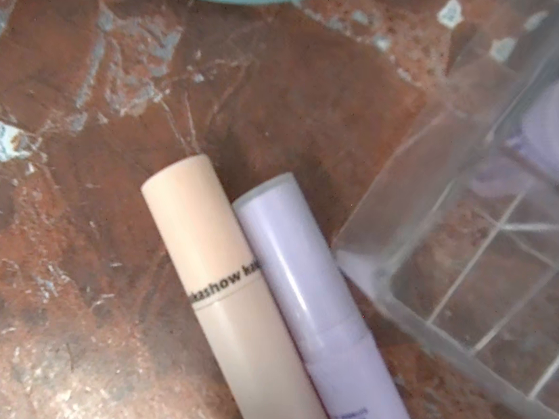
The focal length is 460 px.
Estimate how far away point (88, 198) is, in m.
0.127
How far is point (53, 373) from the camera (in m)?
0.130
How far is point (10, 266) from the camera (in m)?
0.131
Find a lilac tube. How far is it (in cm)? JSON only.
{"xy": [289, 246], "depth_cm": 10.6}
